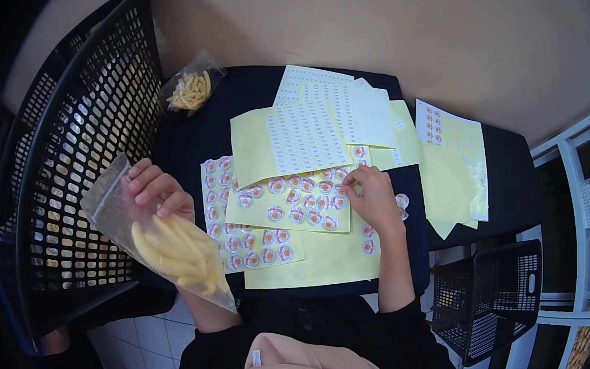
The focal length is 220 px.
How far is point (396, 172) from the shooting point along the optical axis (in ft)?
1.35

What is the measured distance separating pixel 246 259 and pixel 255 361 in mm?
197

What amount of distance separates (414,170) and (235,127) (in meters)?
0.38

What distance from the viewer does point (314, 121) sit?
0.43 meters

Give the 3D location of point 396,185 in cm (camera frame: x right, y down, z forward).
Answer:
(19.9, 0.1, 40.1)

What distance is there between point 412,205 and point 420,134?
25.5cm

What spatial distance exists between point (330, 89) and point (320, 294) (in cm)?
42.2

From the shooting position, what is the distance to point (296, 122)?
423 mm

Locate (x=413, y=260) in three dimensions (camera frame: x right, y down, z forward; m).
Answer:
(0.214, 0.139, 0.342)

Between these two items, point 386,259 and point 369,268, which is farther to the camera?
point 369,268

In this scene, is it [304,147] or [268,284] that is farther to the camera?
[304,147]

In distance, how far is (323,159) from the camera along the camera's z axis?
39.0 cm

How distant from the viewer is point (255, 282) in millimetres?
328

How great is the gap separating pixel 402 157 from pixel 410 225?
14.2cm

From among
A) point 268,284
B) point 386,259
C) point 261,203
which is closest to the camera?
point 386,259

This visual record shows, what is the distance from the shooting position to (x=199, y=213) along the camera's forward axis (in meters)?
0.38

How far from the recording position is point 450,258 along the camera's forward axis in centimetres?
121.7

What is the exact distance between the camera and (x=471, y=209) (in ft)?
1.47

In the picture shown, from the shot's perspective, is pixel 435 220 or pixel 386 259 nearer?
pixel 386 259

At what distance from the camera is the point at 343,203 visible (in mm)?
374

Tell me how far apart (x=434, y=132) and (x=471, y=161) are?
14.9 cm

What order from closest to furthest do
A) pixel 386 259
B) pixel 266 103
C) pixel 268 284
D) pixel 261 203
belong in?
pixel 386 259 < pixel 268 284 < pixel 261 203 < pixel 266 103

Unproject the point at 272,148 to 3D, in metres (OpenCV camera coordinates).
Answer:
(-0.040, -0.063, 0.387)
